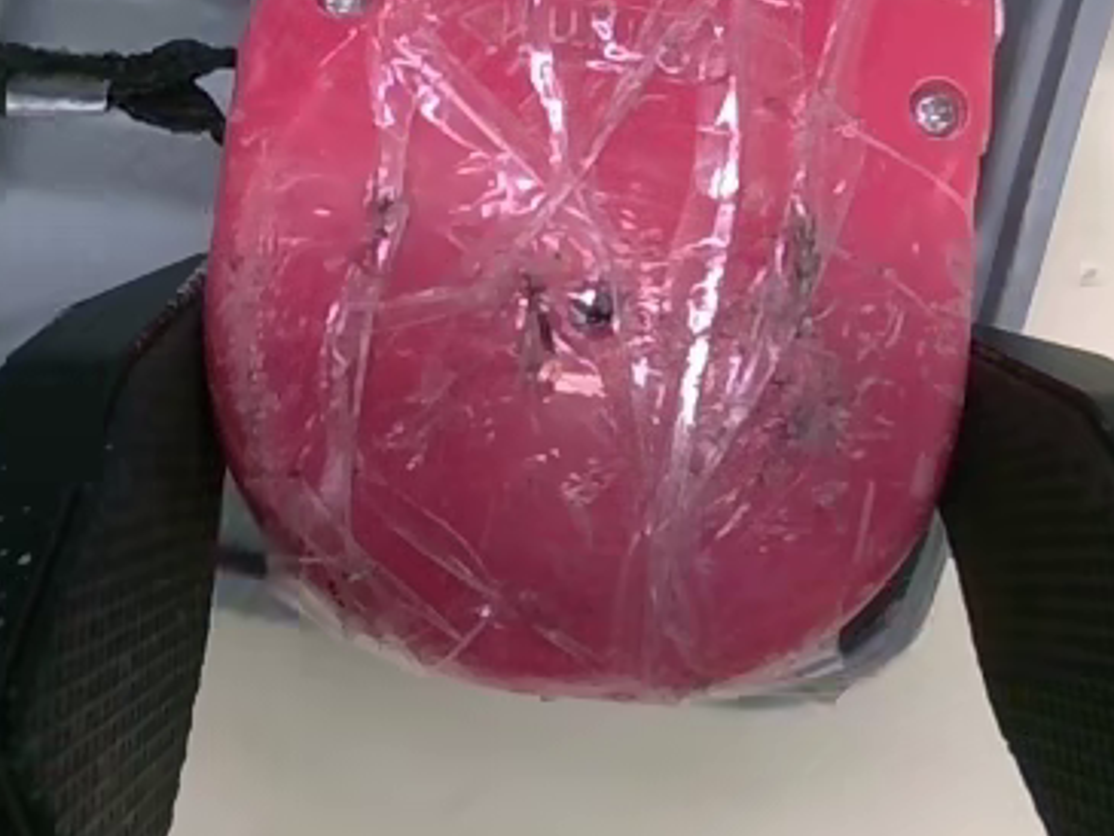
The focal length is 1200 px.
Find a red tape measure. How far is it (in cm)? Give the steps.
Location: (587, 273)
Edges: (209, 279), (967, 333)
Size in pixels = sqrt((967 - 209)^2 + (333 - 279)^2) = 760 px
Real size ≈ 5.6 cm
Distance from the camera = focal length * real size / size in pixels = 1200 * 5.6 / 760 = 8.8 cm
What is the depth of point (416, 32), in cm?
8.7
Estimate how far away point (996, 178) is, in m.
0.102
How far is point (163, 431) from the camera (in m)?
0.081
